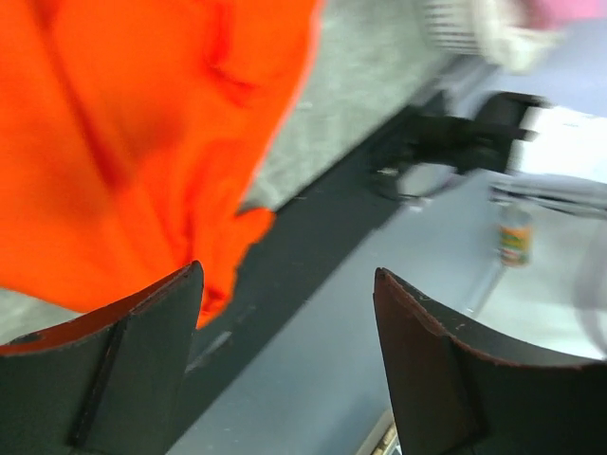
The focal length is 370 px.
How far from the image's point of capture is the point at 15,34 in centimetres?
19.1

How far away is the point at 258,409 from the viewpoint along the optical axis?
410 millimetres

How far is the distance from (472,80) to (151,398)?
25.28 inches

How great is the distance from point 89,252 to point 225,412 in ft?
0.745

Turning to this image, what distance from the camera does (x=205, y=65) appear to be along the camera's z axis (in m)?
0.272

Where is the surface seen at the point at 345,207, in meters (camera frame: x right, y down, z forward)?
(0.051, -0.027, 0.435)

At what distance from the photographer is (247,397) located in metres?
0.393

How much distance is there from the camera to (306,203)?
39.1cm

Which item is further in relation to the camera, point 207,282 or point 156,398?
point 207,282

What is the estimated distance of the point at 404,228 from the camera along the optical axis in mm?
541

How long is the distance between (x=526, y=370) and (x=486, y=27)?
1.627 ft

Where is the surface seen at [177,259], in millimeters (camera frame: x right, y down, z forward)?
(-96, 23, 287)

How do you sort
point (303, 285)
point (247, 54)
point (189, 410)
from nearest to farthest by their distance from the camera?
1. point (247, 54)
2. point (189, 410)
3. point (303, 285)

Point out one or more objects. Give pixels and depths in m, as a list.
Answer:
- orange t-shirt (133, 142): 0.250 m

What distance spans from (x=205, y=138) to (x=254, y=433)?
326 mm

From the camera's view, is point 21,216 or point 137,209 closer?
point 21,216

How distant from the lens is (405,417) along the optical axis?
0.337ft

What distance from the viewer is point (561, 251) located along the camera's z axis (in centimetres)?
85.3
